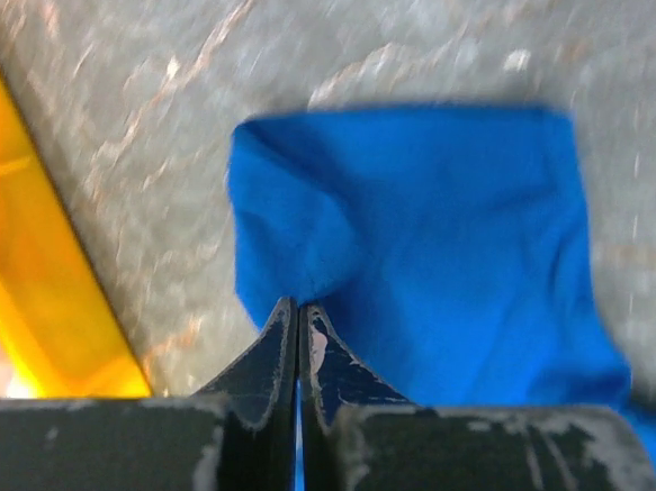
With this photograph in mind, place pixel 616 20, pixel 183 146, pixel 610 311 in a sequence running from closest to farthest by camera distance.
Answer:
pixel 616 20 < pixel 610 311 < pixel 183 146

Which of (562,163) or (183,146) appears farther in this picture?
(183,146)

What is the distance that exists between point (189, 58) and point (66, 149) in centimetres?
10.8

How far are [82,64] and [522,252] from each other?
194 mm

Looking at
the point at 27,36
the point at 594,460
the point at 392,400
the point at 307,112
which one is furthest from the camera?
the point at 27,36

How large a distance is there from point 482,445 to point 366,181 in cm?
12.7

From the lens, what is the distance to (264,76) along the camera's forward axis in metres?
0.162

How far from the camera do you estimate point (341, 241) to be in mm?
162

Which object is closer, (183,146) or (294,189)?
(294,189)

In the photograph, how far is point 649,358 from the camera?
137 mm

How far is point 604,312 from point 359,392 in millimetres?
93

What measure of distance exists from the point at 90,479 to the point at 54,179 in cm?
27.0

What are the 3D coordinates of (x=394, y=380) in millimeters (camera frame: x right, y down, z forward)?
(24, 48, 175)

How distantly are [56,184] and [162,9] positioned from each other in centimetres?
13.5

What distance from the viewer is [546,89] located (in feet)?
0.400

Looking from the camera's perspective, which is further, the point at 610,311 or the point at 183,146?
the point at 183,146

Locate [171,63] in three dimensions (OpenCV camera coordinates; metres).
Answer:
(-0.059, -0.069, 0.181)

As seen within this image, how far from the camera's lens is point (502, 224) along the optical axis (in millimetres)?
139

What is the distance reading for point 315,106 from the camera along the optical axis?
157mm

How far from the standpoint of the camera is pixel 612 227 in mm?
127

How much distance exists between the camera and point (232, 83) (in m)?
0.171

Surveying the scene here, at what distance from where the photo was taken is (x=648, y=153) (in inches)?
4.60

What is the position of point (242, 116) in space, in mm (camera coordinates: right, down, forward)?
(-31, -47, 174)
